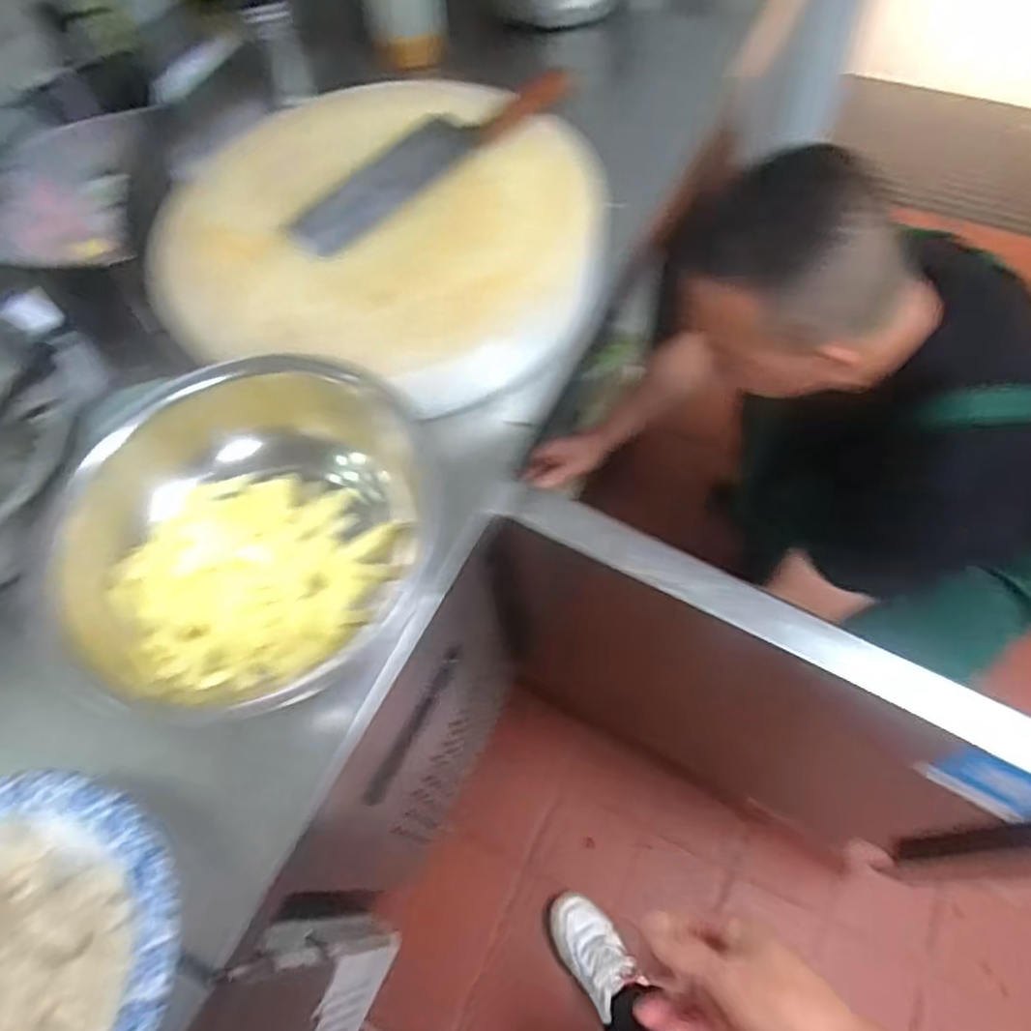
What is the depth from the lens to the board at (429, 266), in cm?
64.0
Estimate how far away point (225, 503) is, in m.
0.484
